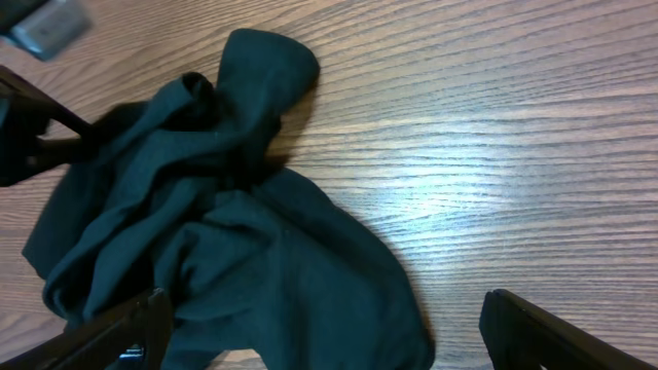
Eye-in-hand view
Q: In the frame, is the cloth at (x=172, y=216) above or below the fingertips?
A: above
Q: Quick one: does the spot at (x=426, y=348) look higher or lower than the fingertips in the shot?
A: lower
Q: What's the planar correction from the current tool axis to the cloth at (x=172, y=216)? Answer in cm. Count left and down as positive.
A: [11.4, 5.2]
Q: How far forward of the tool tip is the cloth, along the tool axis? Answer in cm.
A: 13.9
